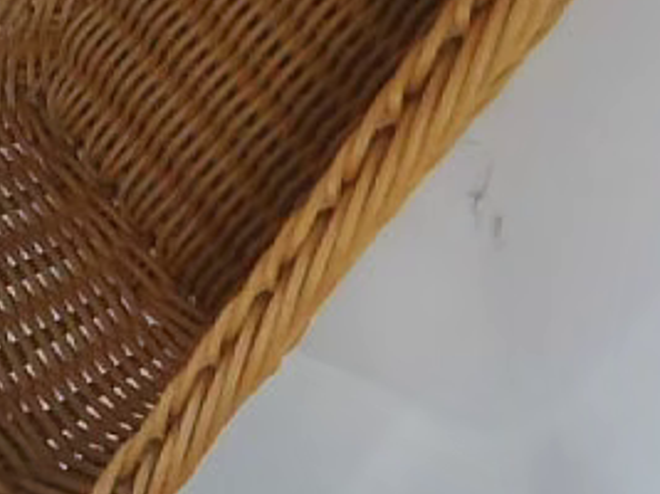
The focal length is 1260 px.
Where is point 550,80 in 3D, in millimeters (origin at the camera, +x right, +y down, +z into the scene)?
(54, -40, 304)

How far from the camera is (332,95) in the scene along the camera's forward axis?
0.340 m

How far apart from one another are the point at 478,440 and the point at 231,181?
0.333ft

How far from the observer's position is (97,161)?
39.4cm

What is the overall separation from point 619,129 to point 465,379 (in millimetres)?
80

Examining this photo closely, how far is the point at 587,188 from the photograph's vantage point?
0.303 meters

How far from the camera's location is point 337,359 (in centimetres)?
35.7

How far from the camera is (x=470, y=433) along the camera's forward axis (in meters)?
0.334

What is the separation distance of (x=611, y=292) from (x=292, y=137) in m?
0.100

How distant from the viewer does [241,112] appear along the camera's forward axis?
359 mm

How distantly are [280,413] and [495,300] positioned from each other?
0.278 feet

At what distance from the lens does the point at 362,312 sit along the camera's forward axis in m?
0.349

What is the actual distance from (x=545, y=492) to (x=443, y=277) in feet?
0.194

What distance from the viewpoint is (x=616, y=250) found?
30.1 cm

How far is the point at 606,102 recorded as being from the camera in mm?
295

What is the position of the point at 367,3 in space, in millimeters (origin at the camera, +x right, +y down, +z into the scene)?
(10, -64, 329)

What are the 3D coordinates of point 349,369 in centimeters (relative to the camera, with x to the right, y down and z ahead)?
(0.6, 3.4, 35.5)

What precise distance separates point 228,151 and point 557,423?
0.121 m
